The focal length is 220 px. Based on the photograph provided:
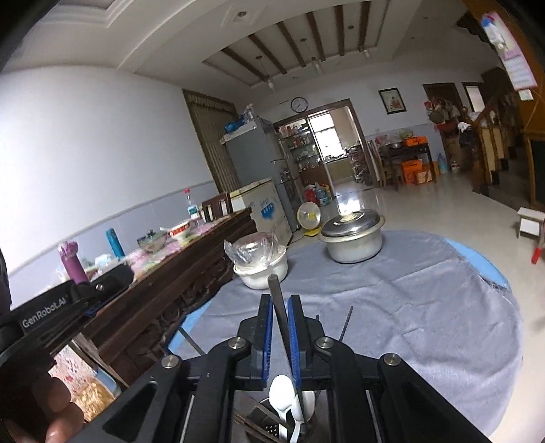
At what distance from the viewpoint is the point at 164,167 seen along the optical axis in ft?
6.604

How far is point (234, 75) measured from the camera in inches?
119.67

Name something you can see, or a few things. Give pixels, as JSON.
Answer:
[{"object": "holder", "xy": [269, 437]}, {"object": "chopstick", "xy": [278, 313]}]

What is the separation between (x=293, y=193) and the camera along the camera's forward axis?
3.538 meters

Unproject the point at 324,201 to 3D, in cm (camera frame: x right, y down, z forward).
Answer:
(106.4, -41.9, 436.3)

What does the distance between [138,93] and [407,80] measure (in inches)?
196.77

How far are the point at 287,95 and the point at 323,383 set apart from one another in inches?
205.13

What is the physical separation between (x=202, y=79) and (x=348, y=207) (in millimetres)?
3167

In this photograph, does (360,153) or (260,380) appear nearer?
(260,380)

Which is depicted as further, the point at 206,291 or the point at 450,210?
the point at 450,210

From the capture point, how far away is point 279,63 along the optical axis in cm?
305.3

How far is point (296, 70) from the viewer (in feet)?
11.450

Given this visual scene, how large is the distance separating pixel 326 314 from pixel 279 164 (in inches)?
121.53

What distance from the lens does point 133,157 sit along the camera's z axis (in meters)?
1.650

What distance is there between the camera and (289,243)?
2790 millimetres

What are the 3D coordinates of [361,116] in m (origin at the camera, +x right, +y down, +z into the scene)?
(1.893, -2.316, 4.056)

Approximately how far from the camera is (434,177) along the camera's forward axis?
3.211 m

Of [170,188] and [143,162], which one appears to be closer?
[143,162]
